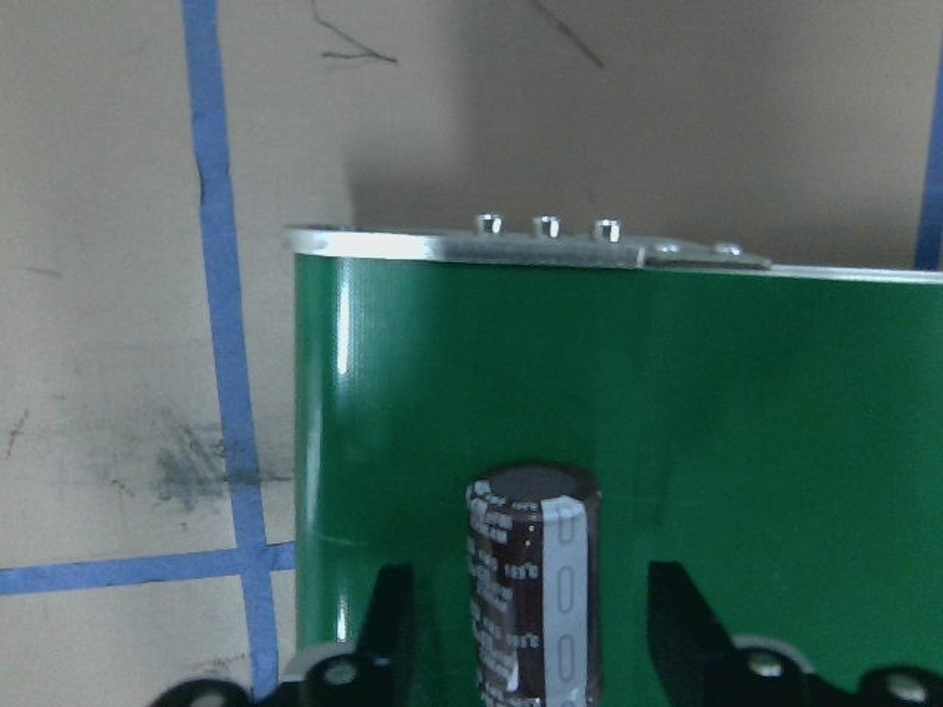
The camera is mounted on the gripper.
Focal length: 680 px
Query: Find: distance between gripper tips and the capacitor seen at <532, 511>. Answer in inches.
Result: Measured at the fingertips, my distance to the capacitor seen at <532, 511> is 1.0 inches.
